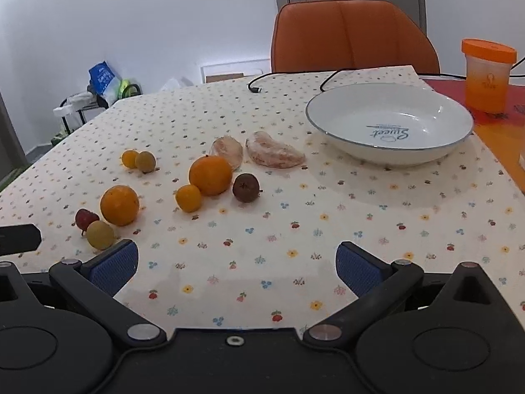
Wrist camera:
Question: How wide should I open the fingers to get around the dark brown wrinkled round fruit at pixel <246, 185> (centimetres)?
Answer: 2.5 cm

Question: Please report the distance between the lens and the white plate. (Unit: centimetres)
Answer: 37.6 cm

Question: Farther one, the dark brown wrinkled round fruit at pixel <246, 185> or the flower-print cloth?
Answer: the dark brown wrinkled round fruit

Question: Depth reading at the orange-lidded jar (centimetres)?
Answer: 33.2 cm

